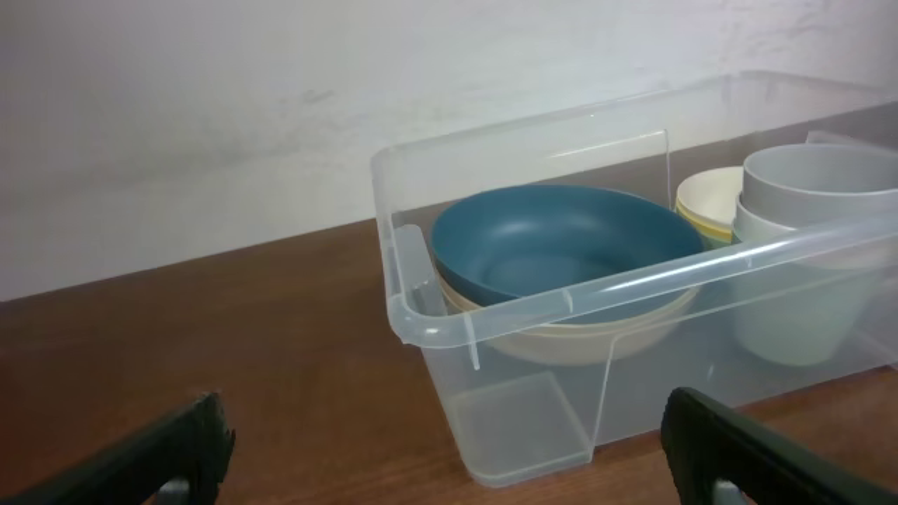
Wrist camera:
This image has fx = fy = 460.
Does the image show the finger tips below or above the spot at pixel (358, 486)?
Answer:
The finger tips appear above the spot at pixel (358, 486) in the image.
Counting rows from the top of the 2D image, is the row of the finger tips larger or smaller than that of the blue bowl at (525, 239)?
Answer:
The row number is larger for the finger tips.
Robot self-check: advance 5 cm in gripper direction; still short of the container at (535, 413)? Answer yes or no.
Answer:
Yes
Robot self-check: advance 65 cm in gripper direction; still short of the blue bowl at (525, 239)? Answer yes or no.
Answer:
No
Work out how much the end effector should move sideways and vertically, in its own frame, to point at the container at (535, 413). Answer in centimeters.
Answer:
Shift 4.4 cm right and 10.5 cm down.
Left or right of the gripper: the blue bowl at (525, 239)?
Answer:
right
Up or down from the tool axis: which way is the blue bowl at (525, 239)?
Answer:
Go down.
